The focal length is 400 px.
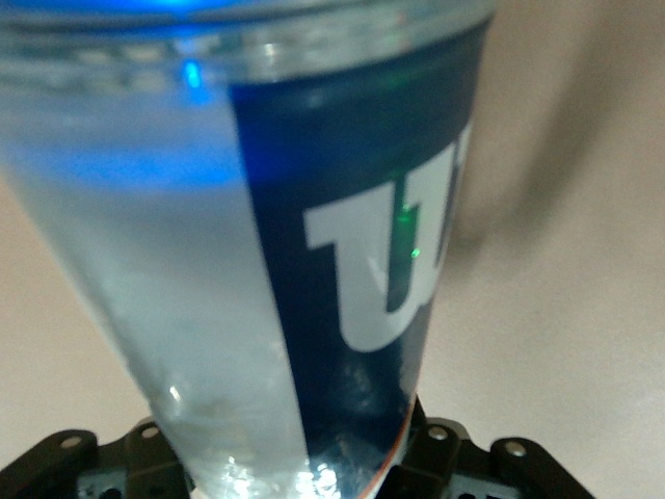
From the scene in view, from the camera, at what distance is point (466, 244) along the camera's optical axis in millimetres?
136

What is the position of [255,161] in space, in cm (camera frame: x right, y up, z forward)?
(-2.1, 2.4, 10.4)

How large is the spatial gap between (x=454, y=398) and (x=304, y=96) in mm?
166

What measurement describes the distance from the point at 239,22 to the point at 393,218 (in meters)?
0.065

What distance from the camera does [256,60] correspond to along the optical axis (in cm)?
9.8

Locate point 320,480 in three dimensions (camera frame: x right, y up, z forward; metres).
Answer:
(-0.004, -0.060, 0.106)

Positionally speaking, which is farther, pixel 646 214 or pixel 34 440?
pixel 34 440

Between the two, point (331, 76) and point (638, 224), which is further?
point (638, 224)

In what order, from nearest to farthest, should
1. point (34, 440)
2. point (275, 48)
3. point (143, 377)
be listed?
point (275, 48), point (143, 377), point (34, 440)

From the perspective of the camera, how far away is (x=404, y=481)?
0.085 metres

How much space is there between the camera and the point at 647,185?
0.389ft

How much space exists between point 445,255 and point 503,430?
14.1 centimetres

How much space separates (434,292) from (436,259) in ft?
0.055

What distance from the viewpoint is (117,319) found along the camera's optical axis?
0.126m

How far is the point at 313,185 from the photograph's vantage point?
4.20 inches

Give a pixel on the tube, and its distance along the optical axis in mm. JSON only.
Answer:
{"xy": [261, 261], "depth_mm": 100}

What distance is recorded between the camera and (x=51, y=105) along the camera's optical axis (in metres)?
0.102

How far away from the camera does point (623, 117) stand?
0.347 ft
